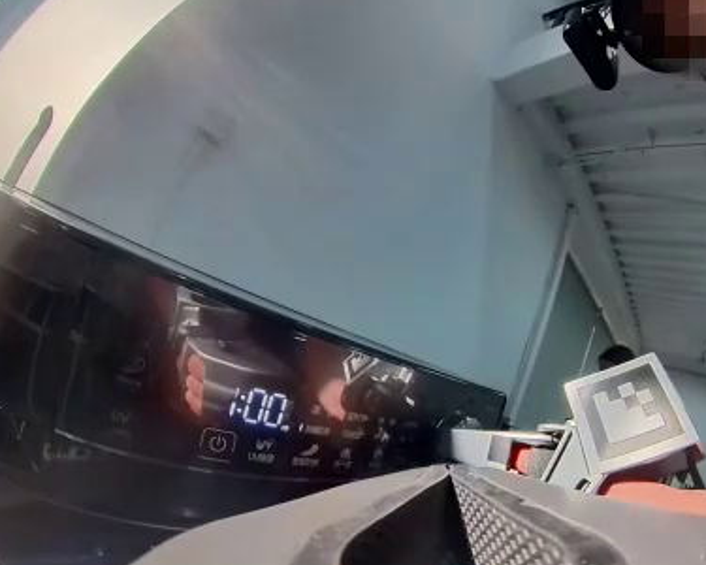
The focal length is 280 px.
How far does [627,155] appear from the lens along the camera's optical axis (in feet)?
4.261

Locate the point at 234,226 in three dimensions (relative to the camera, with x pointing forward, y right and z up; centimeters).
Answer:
(86.8, -35.3, 16.6)

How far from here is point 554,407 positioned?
86.46 inches

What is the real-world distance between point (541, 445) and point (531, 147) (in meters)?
1.994

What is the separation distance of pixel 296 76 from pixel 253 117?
216 mm

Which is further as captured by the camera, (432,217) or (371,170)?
(432,217)

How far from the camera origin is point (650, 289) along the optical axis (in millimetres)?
2173

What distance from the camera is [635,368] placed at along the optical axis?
0.363 feet

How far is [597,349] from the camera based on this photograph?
109.54 inches

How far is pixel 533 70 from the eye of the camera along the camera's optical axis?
1.122 metres

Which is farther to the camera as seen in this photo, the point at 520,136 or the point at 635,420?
the point at 520,136

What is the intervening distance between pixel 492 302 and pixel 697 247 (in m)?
2.217

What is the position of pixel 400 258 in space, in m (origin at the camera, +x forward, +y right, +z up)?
(1.128, 0.182, 0.096)

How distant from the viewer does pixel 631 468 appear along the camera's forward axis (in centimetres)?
7.9

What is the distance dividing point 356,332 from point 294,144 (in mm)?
678

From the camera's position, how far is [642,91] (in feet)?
3.064

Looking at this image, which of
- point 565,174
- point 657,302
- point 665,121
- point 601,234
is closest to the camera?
point 665,121

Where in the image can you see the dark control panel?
[200,388]
